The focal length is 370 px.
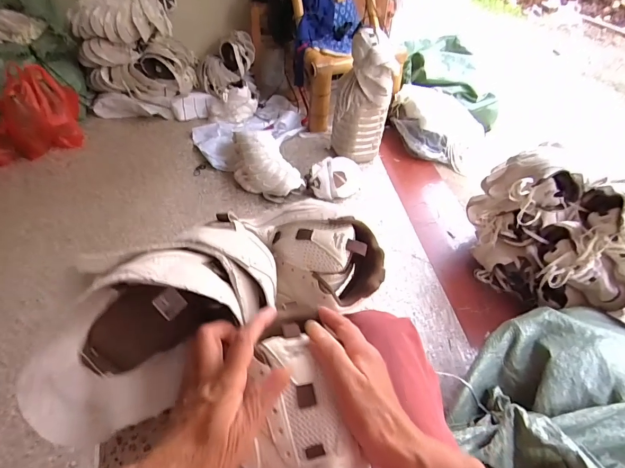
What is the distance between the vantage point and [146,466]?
26.5 centimetres

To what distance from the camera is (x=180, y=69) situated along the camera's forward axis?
1729mm

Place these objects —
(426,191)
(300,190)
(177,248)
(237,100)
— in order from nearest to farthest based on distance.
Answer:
(177,248) < (300,190) < (426,191) < (237,100)

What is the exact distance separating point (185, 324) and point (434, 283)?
887 millimetres

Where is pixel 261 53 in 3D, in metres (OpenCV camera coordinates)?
(-0.268, -0.949, 1.943)

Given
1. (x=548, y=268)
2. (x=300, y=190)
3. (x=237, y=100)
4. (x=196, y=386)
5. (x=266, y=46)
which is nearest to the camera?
(x=196, y=386)

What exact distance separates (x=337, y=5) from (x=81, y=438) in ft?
6.137

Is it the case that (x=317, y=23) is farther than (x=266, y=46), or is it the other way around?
(x=266, y=46)

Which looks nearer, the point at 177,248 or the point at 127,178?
the point at 177,248

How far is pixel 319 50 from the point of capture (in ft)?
5.216

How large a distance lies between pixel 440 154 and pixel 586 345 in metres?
0.981

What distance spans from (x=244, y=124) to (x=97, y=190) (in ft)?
2.129

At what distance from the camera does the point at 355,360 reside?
31.9 cm

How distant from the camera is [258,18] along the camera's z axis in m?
1.782

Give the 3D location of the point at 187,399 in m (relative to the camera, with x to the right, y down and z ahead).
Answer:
(-0.102, 0.135, 0.301)

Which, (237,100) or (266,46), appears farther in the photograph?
(266,46)

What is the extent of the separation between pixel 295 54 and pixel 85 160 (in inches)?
38.07

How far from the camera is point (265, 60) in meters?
2.001

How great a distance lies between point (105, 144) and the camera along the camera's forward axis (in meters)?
1.532

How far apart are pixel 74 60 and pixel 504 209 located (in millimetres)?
1795

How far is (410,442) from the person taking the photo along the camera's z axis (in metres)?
0.282

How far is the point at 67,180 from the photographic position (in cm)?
132.9

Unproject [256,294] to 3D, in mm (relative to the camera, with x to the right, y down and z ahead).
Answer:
(-56, 60, 371)
